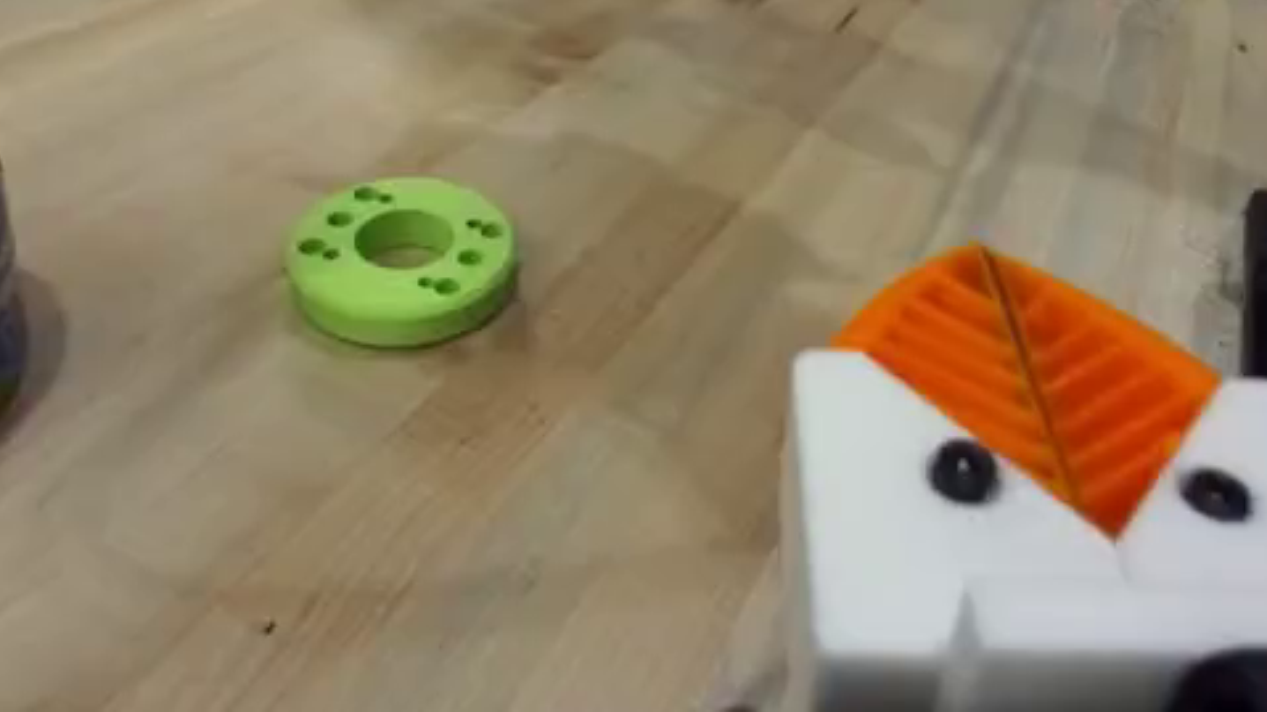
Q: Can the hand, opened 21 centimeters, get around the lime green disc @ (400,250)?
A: Yes.
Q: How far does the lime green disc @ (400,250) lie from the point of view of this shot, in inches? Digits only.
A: 16.2
